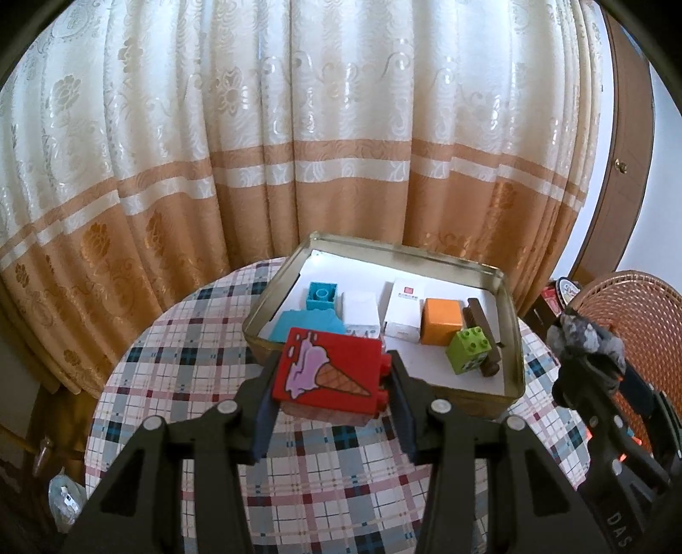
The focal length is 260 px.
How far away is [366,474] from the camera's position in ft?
0.606

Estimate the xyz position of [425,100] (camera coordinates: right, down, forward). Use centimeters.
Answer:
(15.8, -32.8, 33.9)

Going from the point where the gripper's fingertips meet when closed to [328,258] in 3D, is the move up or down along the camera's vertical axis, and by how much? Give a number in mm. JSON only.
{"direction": "up", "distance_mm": 83}

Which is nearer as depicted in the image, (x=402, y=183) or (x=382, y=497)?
(x=382, y=497)

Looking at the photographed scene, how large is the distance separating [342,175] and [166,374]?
38.0cm

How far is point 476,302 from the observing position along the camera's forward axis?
0.291 metres

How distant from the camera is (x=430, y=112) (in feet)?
1.135

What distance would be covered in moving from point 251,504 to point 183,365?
17.4cm

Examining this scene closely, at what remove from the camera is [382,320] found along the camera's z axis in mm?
307

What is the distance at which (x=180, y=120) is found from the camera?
0.283 metres

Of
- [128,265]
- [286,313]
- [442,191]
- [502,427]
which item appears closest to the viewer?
[502,427]

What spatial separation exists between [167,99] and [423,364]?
23.04 inches

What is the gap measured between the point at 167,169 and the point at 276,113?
24.7 centimetres

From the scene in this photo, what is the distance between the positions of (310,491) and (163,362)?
0.718 feet

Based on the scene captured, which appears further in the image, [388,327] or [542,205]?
[542,205]

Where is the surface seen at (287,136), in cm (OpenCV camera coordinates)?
(-6.9, -23.4, 33.9)

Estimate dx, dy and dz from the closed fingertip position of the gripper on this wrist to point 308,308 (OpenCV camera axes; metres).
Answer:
(-0.027, -0.016, 0.151)

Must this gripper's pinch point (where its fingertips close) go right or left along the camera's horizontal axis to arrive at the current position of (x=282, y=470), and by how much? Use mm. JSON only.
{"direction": "left", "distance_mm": 44}

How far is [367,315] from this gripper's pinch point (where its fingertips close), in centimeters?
14.0

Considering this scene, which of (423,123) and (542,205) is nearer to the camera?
(423,123)

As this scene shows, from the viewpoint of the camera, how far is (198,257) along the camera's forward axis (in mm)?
504

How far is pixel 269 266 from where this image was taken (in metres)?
0.394

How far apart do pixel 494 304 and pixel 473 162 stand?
13.06 inches

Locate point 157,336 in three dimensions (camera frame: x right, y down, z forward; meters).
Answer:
(-0.230, 0.059, 0.281)

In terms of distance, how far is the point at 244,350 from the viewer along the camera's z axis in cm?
28.4

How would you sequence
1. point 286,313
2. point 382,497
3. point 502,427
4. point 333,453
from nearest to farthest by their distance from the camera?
point 502,427, point 382,497, point 333,453, point 286,313

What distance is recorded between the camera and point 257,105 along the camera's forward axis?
0.305 meters
